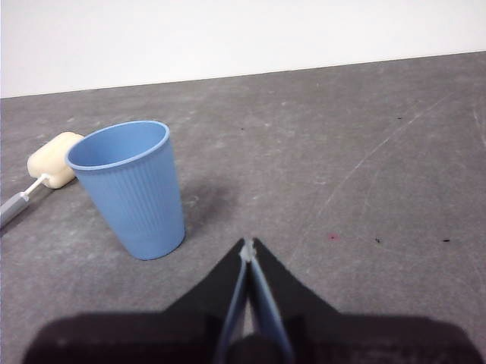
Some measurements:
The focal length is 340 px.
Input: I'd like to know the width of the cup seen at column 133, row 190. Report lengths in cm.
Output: 7.1
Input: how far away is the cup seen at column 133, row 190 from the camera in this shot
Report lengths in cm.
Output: 26.3
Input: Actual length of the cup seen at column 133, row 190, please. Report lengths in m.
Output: 0.124
